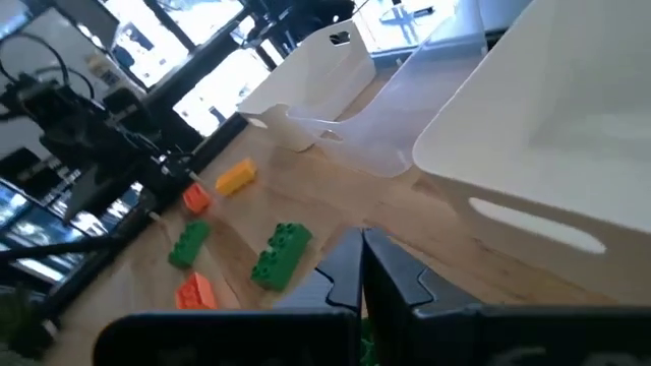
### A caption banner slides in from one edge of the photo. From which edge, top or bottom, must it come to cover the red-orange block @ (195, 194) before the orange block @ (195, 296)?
Top

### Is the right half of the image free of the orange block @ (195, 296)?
Yes

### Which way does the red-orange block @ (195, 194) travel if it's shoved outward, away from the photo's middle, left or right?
Left

